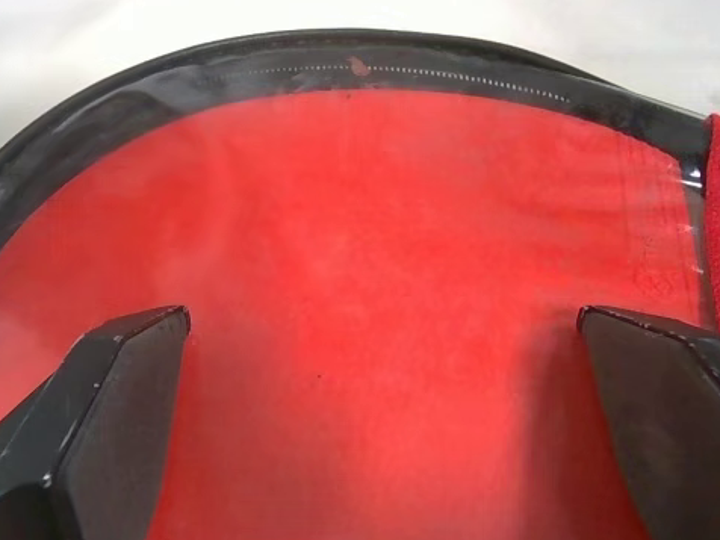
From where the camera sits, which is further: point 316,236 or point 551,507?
point 316,236

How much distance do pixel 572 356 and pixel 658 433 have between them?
0.026m

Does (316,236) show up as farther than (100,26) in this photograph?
No

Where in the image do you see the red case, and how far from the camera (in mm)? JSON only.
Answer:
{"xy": [353, 259], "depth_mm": 116}

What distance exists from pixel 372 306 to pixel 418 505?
36 mm

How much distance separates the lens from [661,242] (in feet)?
0.382

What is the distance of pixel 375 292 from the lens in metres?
0.112

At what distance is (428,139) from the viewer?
0.133m

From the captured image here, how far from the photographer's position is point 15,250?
0.114m

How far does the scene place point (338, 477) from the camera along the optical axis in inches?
3.68

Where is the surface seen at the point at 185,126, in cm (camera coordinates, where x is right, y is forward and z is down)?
(-4.0, 13.5, -3.3)

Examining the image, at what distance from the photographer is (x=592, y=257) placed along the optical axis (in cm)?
11.5

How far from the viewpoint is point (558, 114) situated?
0.135 m

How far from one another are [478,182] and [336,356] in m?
0.049

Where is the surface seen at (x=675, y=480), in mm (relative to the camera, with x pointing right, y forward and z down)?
(40, 75, 27)

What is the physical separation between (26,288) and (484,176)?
94 mm

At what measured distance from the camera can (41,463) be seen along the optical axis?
5.7 centimetres

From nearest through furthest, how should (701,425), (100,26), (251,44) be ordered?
1. (701,425)
2. (251,44)
3. (100,26)
